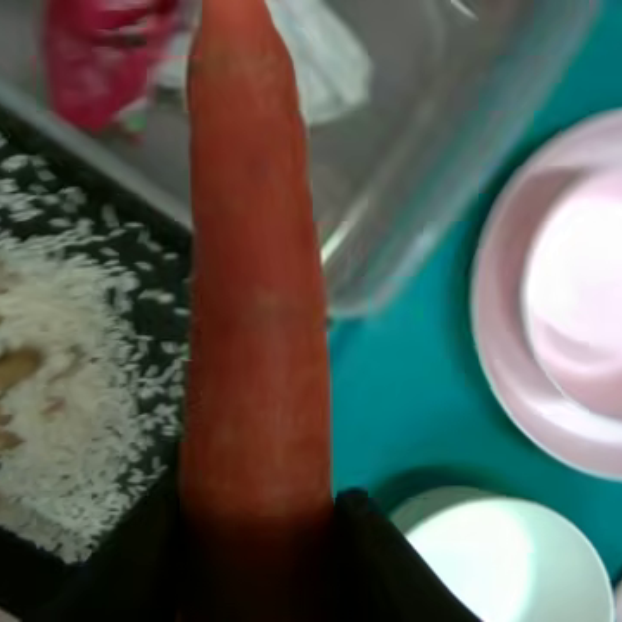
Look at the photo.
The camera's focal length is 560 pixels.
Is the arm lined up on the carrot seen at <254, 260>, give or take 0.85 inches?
no
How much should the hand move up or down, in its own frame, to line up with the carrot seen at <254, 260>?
4.1 centimetres up.
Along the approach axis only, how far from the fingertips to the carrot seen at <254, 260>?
1.1 centimetres forward.
